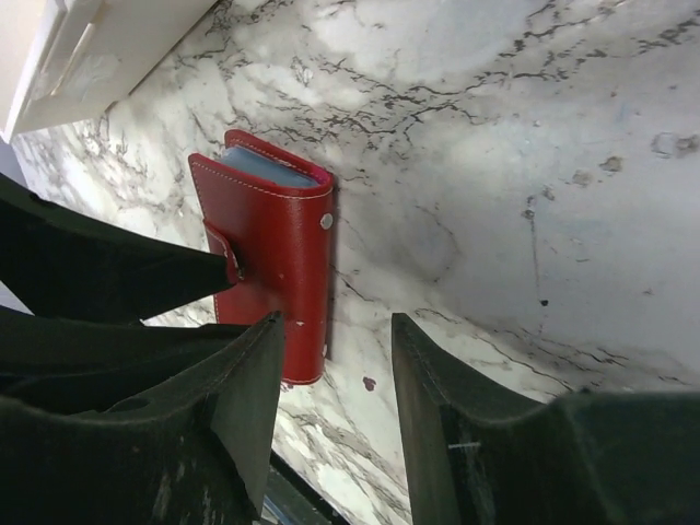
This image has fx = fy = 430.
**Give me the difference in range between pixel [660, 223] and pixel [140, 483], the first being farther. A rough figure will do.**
45mm

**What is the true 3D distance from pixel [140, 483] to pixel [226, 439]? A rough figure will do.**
29mm

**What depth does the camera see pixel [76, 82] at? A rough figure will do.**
208mm

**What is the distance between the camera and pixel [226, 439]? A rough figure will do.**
84mm

